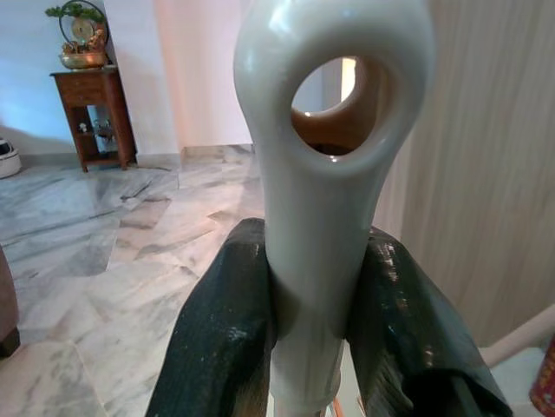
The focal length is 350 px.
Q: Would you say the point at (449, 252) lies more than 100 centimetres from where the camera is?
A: No.
